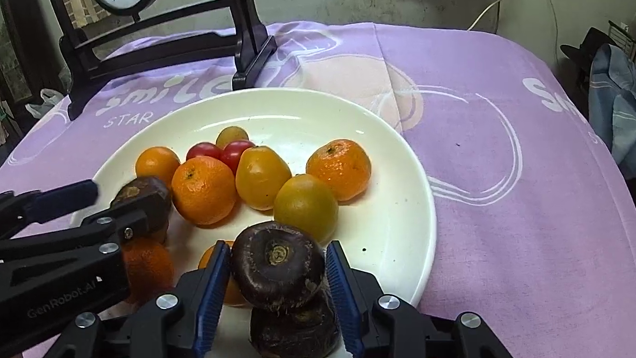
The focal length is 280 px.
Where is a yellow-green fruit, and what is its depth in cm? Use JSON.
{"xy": [306, 204], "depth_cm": 15.3}
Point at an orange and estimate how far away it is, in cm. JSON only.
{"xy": [341, 163], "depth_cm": 17.5}
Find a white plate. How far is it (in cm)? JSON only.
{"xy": [385, 231], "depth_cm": 16.5}
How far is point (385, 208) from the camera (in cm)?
17.5
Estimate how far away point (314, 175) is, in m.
0.184
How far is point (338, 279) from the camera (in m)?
0.094
